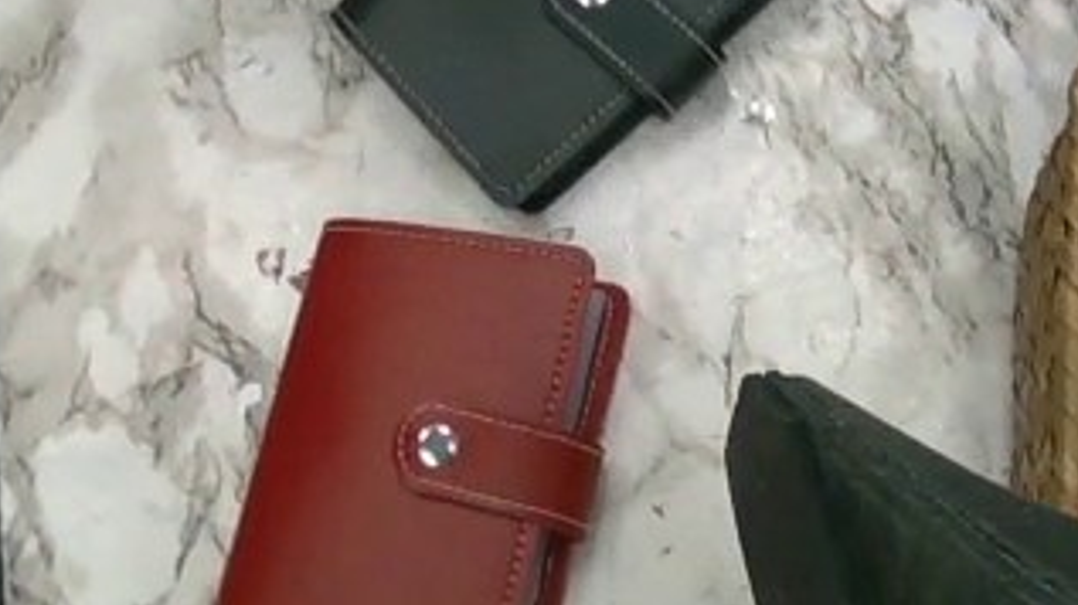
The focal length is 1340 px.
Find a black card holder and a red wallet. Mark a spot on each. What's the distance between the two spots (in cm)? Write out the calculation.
Black card holder: pixel (545, 11), depth: about 32.9 cm
Red wallet: pixel (416, 511), depth: about 29.5 cm
Gap across the image: about 12.1 cm
Depth gap = 32.9 - 29.5 = 3.4 cm
Total distance = sqrt(gap across the image^2 + depth gap^2) = sqrt(12.1^2 + 3.4^2) = 12.6 cm
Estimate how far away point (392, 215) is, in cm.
34.8
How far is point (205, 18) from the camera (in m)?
0.386
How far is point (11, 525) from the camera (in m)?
0.347
